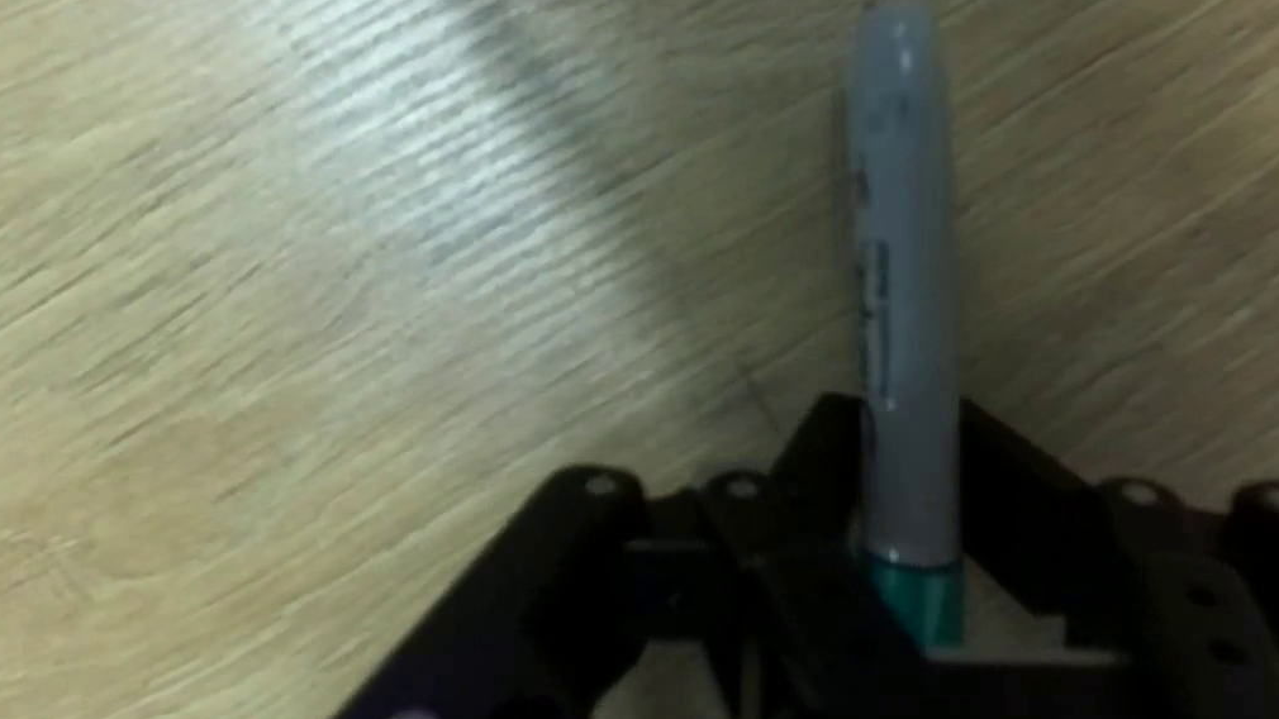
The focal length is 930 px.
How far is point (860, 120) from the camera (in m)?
0.153
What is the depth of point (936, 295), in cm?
14.7
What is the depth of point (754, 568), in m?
0.106
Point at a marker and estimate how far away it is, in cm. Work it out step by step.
Location: (903, 261)
Opposite edges: (863, 327), (955, 323)
Size in pixels = √((955 − 863)² + (327 − 323)²) = 92 px
True size ≈ 1.5 cm
Depth = focal length × true size ÷ size in pixels = 930 × 1.5 ÷ 92 = 15.2 cm
